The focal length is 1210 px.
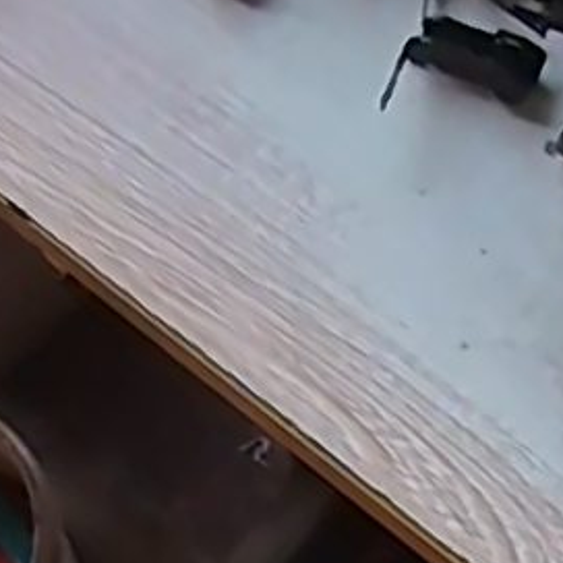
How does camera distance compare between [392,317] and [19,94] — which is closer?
[392,317]

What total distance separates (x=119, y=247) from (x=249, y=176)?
2.09 inches

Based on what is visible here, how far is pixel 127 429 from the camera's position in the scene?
119.5cm

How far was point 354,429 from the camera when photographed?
391 mm

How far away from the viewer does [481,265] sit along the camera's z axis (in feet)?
1.363

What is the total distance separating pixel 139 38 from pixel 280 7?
0.055 metres

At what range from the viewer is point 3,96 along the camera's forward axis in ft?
1.488

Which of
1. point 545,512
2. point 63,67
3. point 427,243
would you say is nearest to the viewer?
point 545,512

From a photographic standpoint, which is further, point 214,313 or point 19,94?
point 19,94

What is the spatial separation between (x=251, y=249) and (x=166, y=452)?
805 mm

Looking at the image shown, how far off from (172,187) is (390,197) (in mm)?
77

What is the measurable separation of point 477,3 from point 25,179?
0.182 meters

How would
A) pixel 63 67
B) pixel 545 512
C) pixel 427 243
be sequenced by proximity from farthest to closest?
pixel 63 67 > pixel 427 243 > pixel 545 512

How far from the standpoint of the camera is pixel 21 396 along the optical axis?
1209mm

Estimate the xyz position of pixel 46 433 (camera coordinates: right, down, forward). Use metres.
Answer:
(-0.236, 0.153, 1.204)

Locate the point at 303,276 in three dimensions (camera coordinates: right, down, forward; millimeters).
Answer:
(7, -2, 414)

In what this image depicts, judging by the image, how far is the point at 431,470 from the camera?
38.5 cm

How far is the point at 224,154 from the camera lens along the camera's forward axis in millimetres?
439

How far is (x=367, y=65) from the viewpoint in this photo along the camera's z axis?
17.68 inches

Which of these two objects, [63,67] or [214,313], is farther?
[63,67]

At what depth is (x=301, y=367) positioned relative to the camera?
400 mm

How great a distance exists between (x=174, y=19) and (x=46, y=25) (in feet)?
0.163

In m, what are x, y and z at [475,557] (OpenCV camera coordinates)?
(0.061, 0.086, 0.373)
